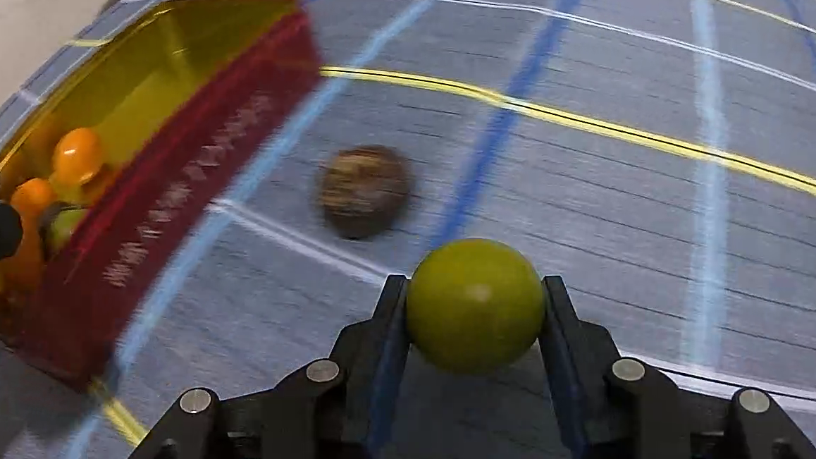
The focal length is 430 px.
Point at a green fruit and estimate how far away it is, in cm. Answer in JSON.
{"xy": [475, 304], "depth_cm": 9.5}
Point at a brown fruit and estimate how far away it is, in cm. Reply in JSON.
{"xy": [363, 191], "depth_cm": 15.6}
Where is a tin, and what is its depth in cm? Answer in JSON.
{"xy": [194, 163], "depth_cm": 16.7}
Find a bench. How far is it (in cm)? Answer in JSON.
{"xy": [687, 205], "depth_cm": 16.9}
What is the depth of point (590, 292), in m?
0.147
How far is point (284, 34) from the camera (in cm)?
20.2
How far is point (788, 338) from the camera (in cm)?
12.3
